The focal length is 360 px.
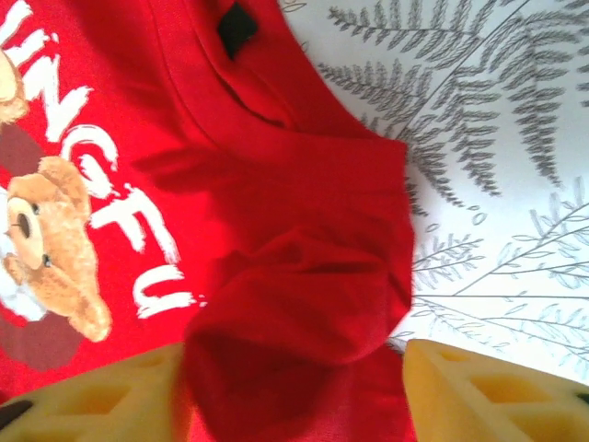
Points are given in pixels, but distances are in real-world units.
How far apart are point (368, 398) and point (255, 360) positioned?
2.44 inches

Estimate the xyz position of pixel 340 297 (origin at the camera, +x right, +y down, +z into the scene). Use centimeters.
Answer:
(1.5, 2.6, 12.2)

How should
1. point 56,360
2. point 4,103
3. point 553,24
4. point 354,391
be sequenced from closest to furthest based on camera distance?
point 553,24
point 354,391
point 4,103
point 56,360

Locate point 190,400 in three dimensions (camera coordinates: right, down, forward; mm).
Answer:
(-26, 44, 87)

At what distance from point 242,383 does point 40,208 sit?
0.233 m

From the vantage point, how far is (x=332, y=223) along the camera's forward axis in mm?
142

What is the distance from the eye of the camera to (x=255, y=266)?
0.142m

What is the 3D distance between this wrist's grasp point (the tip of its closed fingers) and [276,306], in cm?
2.4

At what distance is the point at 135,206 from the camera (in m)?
0.208

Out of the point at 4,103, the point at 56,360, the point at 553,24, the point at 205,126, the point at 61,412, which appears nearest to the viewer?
the point at 61,412

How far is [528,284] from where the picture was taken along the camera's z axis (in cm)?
12.9

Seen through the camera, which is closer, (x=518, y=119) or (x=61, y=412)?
(x=61, y=412)

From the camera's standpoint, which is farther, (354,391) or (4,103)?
(4,103)

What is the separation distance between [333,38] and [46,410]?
141mm

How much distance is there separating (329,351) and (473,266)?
0.217ft

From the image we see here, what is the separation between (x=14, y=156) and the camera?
25.1cm

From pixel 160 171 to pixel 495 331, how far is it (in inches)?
6.36

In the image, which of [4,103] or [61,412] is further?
[4,103]

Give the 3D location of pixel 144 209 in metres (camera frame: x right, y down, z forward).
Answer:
(-0.088, -0.006, 0.205)

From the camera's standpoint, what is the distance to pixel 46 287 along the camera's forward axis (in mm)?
273

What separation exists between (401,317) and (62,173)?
22.5cm

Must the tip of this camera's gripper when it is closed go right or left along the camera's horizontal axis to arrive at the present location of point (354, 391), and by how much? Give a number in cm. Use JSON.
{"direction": "right", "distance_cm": 2.1}

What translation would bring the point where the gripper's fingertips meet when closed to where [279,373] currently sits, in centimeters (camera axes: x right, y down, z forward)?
(-0.6, 0.8, 1.0)

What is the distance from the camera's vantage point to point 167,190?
6.93 inches

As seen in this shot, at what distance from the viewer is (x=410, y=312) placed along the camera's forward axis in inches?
5.92

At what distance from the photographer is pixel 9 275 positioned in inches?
11.52

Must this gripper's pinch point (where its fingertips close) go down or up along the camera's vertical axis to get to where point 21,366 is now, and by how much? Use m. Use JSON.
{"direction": "down", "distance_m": 0.096}
